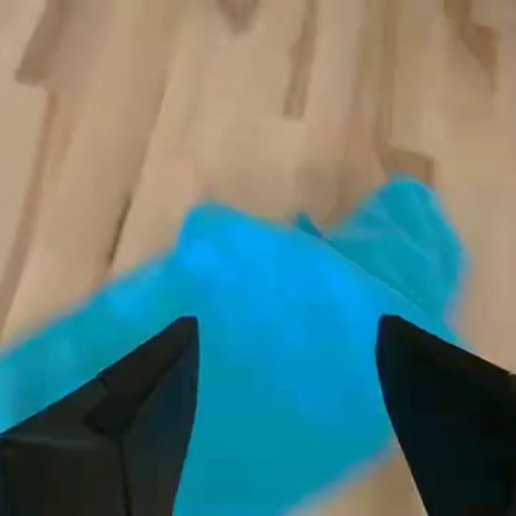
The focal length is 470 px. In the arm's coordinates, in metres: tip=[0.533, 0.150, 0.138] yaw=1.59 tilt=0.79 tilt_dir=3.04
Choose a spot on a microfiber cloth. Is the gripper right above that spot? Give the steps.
Microfiber cloth: pixel (285, 387)
Where the gripper would land: (241, 404)
Error right in the image ≈ 0.020 m
Error up in the image ≈ 0.007 m
Image right, in the arm's axes = (cos(yaw), sin(yaw)) = (cos(1.59), sin(1.59)) = (-0.019, 1.000)
Image up, in the arm's axes = (-sin(yaw), cos(yaw)) = (-1.000, -0.019)
Move = error right × image right + error up × image up = 0.020 × (-0.019, 1.000) + 0.007 × (-1.000, -0.019) = (-0.007, 0.020) m
Goal = tip + move = (0.533, 0.150) + (-0.007, 0.020) = (0.526, 0.170) m
Length of the move = √((-0.007)² + 0.020²) = 0.021 m
Lined up (within 0.02 m)? 0.021 ≥ 0.02, so no
